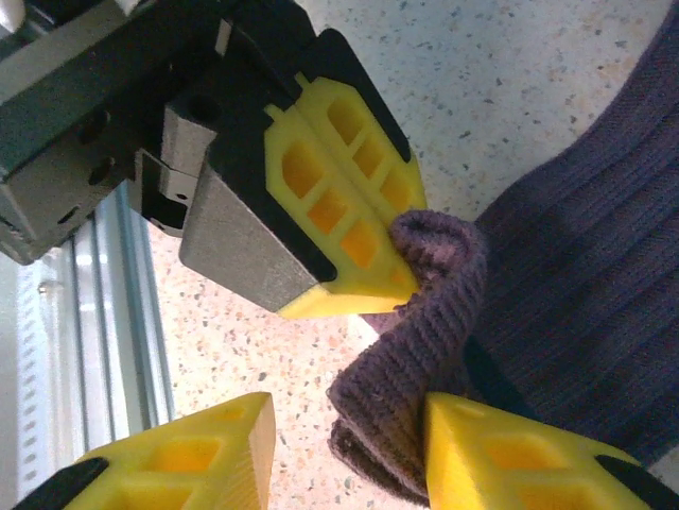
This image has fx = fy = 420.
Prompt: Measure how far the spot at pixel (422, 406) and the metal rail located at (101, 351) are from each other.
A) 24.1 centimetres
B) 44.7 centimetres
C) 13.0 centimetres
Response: A

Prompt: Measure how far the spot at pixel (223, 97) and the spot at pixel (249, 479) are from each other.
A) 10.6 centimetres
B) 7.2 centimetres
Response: B

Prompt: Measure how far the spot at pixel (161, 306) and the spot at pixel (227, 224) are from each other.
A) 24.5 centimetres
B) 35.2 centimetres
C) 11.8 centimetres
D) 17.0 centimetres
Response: D

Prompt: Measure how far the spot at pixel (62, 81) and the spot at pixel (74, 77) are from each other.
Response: 0.2 centimetres.

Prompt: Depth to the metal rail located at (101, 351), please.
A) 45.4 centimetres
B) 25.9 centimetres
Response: B

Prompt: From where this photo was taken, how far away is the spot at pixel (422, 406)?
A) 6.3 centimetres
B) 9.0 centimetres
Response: B

